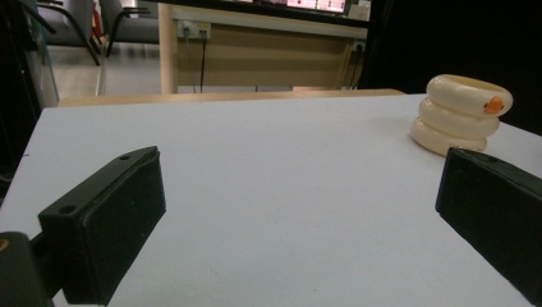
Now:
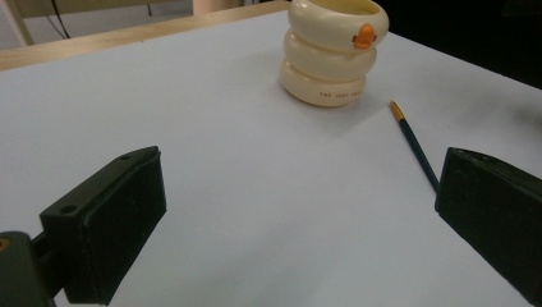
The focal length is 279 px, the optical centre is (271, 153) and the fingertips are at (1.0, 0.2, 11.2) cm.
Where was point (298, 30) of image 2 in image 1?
[435, 97]
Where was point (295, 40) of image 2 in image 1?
[430, 105]
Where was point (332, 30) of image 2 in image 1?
[466, 98]
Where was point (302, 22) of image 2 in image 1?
[439, 91]
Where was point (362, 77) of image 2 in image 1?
[484, 139]
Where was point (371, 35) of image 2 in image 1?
[499, 104]
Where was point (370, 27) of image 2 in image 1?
[499, 99]
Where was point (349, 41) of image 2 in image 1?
[481, 107]
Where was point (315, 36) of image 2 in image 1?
[449, 101]
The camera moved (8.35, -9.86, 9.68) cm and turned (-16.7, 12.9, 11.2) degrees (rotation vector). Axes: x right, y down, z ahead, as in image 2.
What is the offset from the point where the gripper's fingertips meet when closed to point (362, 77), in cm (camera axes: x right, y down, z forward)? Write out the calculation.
Same point in image 1: (484, 139)
Lens distortion: small
With the camera's turn undone = (484, 139) rotated by (16.7, -12.9, -11.2) degrees = (396, 28)
Parallax in y = 28 − 77 = -49 px
Pixels from centre = 28 − 153 = -125 px
Depth = (focal length × move down − pixels from centre × move ahead) ÷ parallax = (279 × (-9.86) − (-125) × 9.68) ÷ (-49) = (-2750.94 − (-1210)) ÷ (-49) = -1540.94 ÷ (-49) = 31.4 cm
Right of the camera ≈ 10.3 cm
Down from the camera ≈ -8.7 cm
From the fingertips = (right, down, depth) − fingertips = (10.3, -8.7, 31.4) − (1.0, 0.2, 11.2) = (9.3, -8.9, 20.2) cm
Between the fingers? no
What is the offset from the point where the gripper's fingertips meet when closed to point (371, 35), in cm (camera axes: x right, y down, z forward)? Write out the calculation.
Same point in image 1: (499, 104)
Lens distortion: small
With the camera's turn undone = (499, 104) rotated by (16.7, -12.9, -11.2) degrees = (408, -11)
Parallax in y = -11 − 35 = -46 px
Pixels from centre = -11 − 153 = -164 px
Depth = (focal length × move down − pixels from centre × move ahead) ÷ parallax = (279 × (-9.86) − (-164) × 9.68) ÷ (-46) = (-2750.94 − (-1587.52)) ÷ (-46) = -1163.42 ÷ (-46) = 25.3 cm
Right of the camera ≈ 9.1 cm
Down from the camera ≈ -10.8 cm
From the fingertips = (right, down, depth) − fingertips = (9.1, -10.8, 25.3) − (1.0, 0.2, 11.2) = (8.1, -11.0, 14.1) cm
Between the fingers? no
